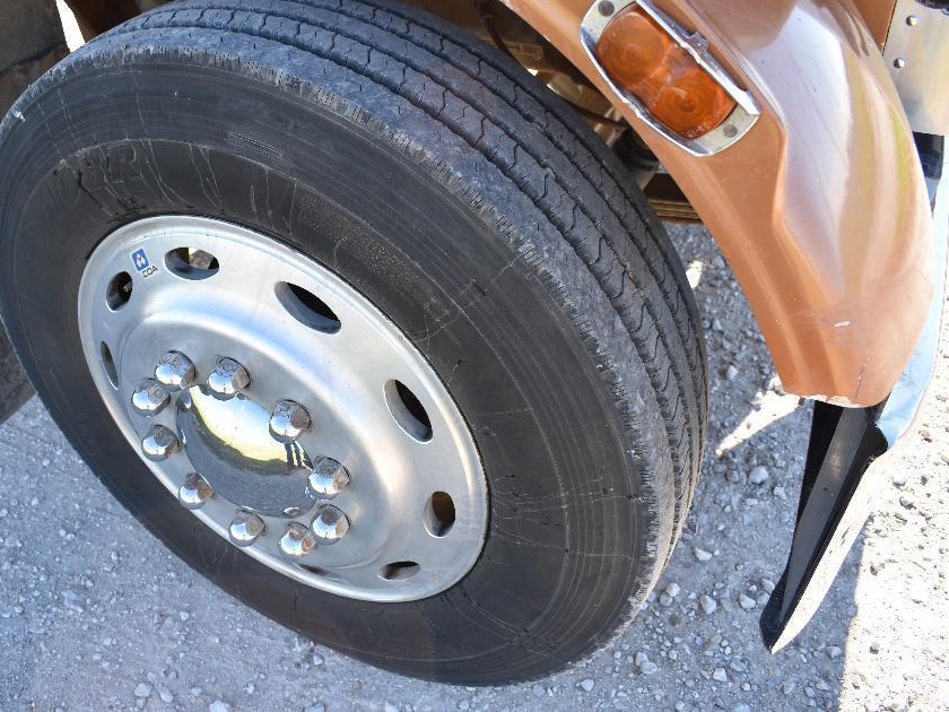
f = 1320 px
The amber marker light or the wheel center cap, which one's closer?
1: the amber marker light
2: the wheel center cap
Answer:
1
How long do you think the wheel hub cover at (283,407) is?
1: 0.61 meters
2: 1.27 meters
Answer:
1
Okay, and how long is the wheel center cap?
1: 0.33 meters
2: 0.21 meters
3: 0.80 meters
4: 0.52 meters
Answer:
2
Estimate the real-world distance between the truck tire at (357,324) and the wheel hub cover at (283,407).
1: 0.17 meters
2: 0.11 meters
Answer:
1
